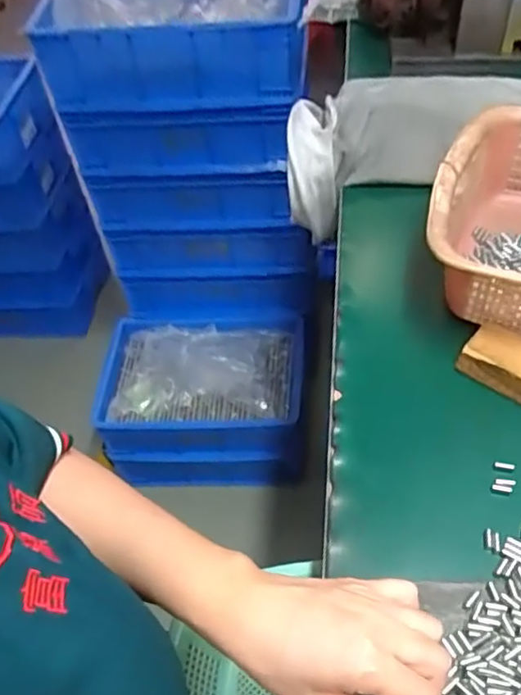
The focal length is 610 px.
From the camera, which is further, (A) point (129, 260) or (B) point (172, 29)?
(A) point (129, 260)

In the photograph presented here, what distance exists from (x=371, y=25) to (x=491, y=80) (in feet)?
0.73

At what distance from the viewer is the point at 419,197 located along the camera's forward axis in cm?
64.5

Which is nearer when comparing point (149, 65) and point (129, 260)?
point (149, 65)

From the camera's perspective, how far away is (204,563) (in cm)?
31.1

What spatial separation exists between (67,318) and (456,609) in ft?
5.11

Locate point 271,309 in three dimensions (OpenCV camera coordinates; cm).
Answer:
(2.8, -5.6, 134.8)

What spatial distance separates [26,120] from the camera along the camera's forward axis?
1.52 meters

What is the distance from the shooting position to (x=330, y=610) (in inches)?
11.09

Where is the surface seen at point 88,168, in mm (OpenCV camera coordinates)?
(-285, -271, 1196)

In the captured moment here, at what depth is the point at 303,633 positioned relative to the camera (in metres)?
0.27

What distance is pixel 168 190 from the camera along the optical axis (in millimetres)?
1213

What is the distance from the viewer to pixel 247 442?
4.110ft

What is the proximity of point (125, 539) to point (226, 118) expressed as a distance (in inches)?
36.13

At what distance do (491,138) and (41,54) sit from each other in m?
0.76

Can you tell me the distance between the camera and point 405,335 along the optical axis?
0.51m

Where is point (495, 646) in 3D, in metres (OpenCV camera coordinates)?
(0.134, 0.169, 0.305)

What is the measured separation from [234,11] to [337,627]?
0.98 meters

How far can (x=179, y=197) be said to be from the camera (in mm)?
1228
